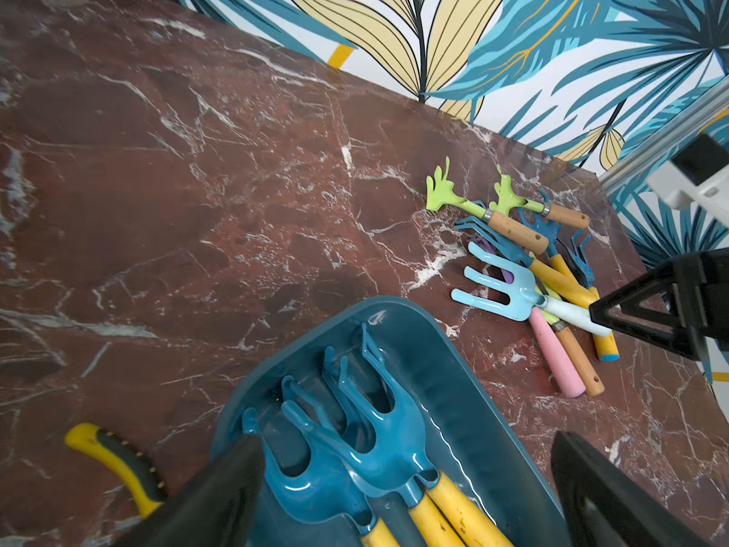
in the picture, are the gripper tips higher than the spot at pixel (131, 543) yes
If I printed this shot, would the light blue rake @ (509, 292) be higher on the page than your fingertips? yes
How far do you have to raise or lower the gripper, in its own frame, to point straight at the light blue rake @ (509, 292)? down 3.9 in
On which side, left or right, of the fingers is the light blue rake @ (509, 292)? right
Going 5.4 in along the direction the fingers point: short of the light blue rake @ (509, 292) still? yes
